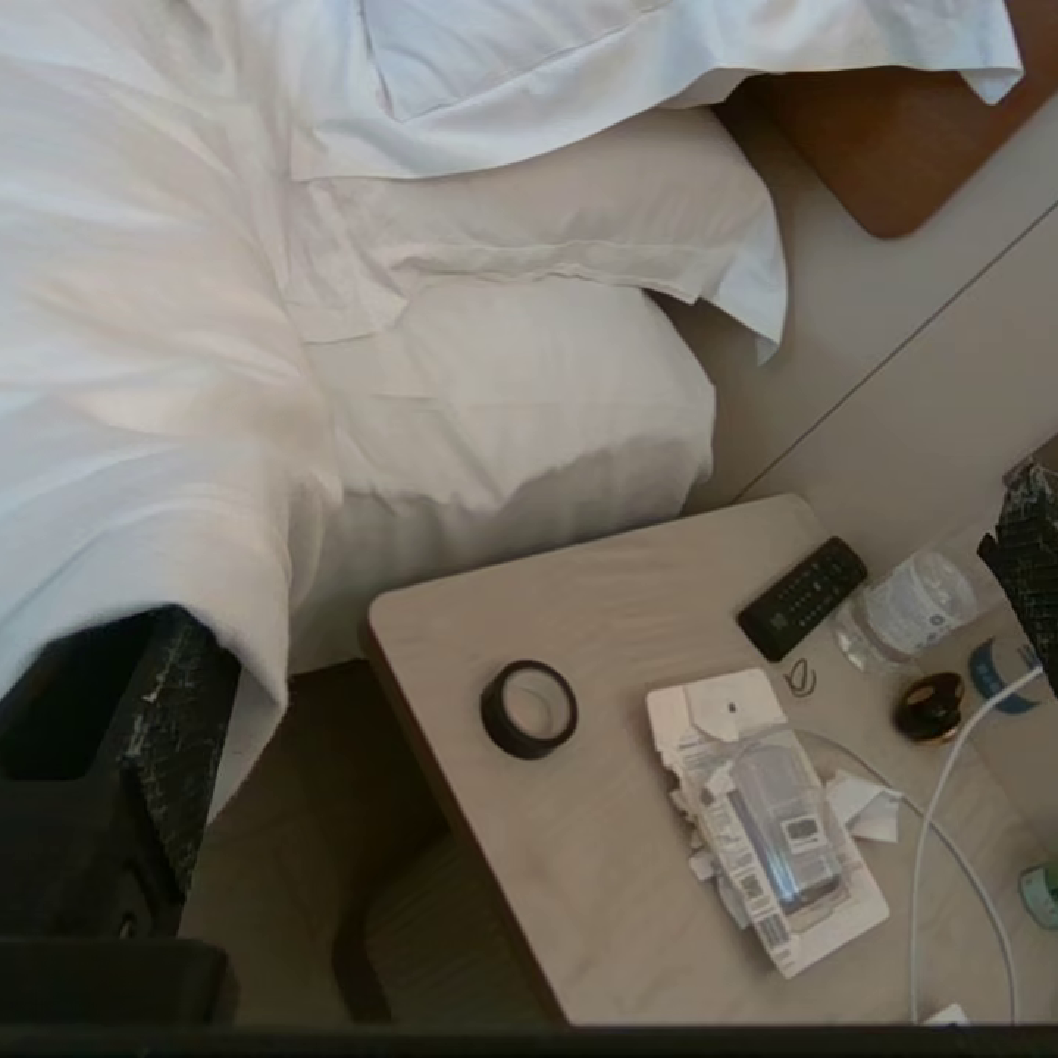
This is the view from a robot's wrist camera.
Operator: So how far away from us is the black remote in this picture? Roughly is fine.
Robot: It's roughly 0.73 metres from the lens.
Operator: For my lab report, what is the width of the black tape roll? Roughly is fine.
Robot: About 0.06 metres.
Operator: Compare the black tape roll with the pale wooden nightstand: which one is closer to the camera?
Robot: The black tape roll is nearer.
Operator: For the log: distance between the black remote located at (778, 619) and the black tape roll located at (529, 681)? Roughly is fine.
Robot: Looks like 0.25 metres.
